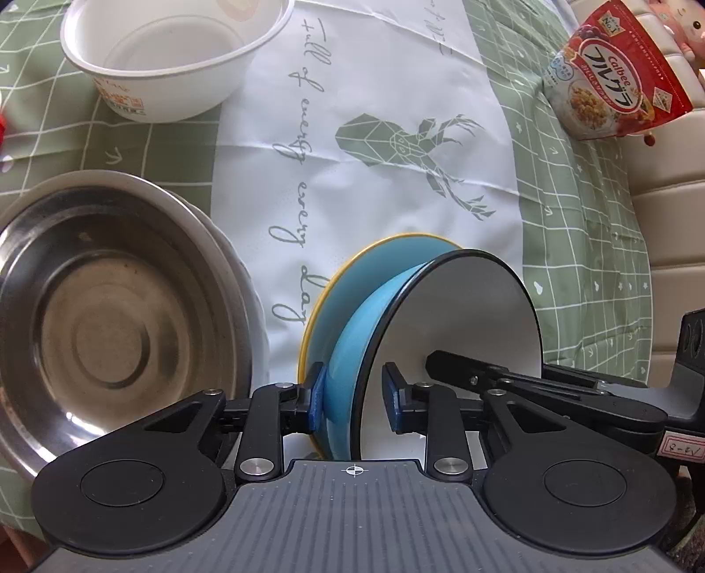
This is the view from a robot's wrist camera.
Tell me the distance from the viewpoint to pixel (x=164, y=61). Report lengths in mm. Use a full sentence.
The estimated depth of pixel (x=164, y=61) from the camera is 175 mm.
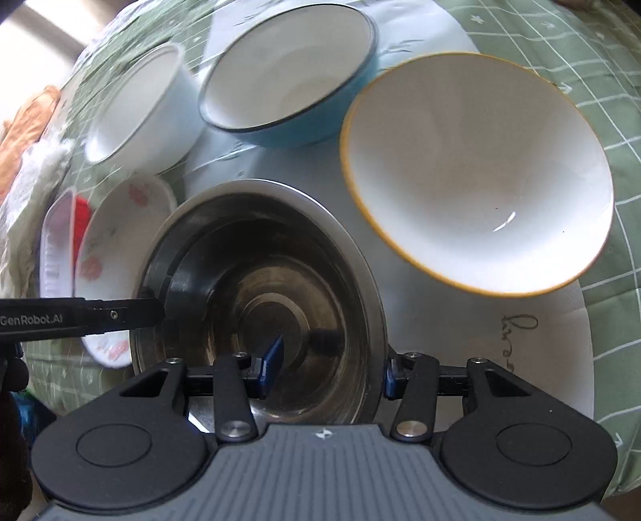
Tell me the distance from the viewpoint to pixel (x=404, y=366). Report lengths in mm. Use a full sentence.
The estimated depth of pixel (x=404, y=366) from the camera is 96 mm.
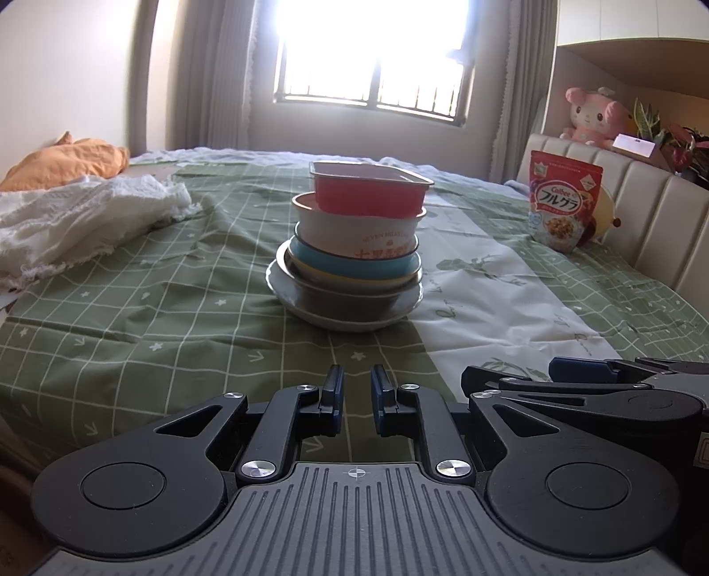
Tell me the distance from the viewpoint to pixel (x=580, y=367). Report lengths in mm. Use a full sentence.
The estimated depth of pixel (x=580, y=367) from the camera is 180 mm.
